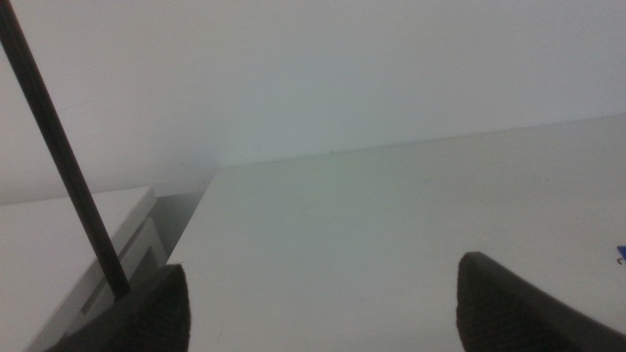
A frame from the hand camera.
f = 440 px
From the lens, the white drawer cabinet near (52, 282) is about 45 centimeters away.
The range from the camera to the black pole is 36 centimeters.
